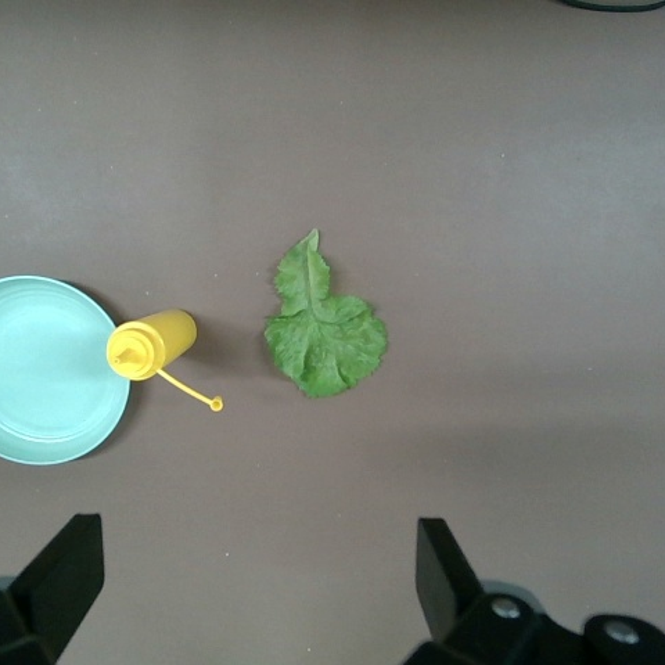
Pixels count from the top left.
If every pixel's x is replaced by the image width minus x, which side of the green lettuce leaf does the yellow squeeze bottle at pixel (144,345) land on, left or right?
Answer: right
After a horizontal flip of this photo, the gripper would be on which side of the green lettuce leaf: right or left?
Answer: right
